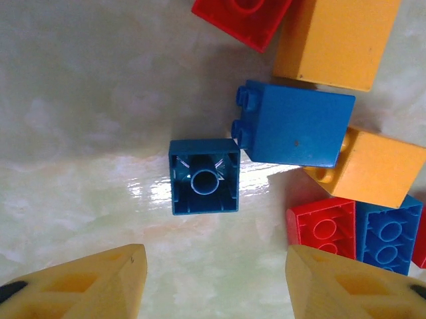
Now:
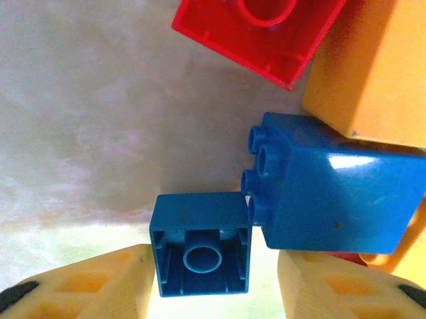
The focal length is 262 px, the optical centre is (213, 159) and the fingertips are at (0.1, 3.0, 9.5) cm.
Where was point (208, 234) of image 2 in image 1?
[209, 163]
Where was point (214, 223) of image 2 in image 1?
[213, 150]
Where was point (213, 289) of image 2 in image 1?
[212, 208]
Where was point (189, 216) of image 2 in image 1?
[195, 147]
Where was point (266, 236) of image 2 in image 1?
[250, 156]
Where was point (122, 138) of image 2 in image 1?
[145, 97]
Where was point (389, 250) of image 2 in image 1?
[331, 163]
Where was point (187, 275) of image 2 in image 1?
[192, 201]
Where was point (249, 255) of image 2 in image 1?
[238, 176]
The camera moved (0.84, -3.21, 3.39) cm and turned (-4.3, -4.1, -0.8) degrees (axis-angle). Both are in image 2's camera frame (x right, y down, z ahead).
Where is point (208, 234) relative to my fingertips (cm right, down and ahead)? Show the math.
Match in image 1: (209, 163)
Lens distortion: small
Without the rotation = (209, 163) rotated by (4.3, 4.1, 0.8) degrees = (228, 143)
Shift in y = 143 - 234 = -91 px
Pixels from centre = 143 - 159 = -16 px
Depth = (focal length · move down - pixels from centre · move ahead) / shift = (262 · (-3.21) - (-16) · 3.39) / (-91) = (-841.02 - (-54.24)) / (-91) = -786.78 / (-91) = 8.6 cm
Right of the camera = (x - centre x) · depth / focal length = (208 - 213) · 8.6 / 262 = -0.2 cm
Down from the camera = (y - centre y) · depth / focal length = (234 - 159) · 8.6 / 262 = 2.5 cm
Offset = (right, down, depth) - fingertips = (-0.2, 2.5, 8.6) - (0.1, 3.0, 9.5) = (-0.3, -0.5, -0.9) cm
Would closing now pinch that exact spot? yes
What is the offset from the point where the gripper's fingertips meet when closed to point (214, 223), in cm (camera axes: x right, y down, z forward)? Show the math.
Match in image 1: (213, 150)
Lens distortion: small
Without the rotation = (213, 150) rotated by (4.3, 4.1, 0.8) degrees = (232, 130)
Shift in y = 130 - 223 = -93 px
Pixels from centre = 130 - 159 = -29 px
Depth = (focal length · move down - pixels from centre · move ahead) / shift = (262 · (-3.21) - (-29) · 3.39) / (-93) = (-841.02 - (-98.31)) / (-93) = -742.71 / (-93) = 8.0 cm
Right of the camera = (x - centre x) · depth / focal length = (214 - 213) · 8.0 / 262 = 0.0 cm
Down from the camera = (y - centre y) · depth / focal length = (223 - 159) · 8.0 / 262 = 2.0 cm
Offset = (right, down, depth) - fingertips = (0.0, 2.0, 8.0) - (0.1, 3.0, 9.5) = (-0.1, -1.0, -1.5) cm
Would closing now pinch that exact spot? maybe
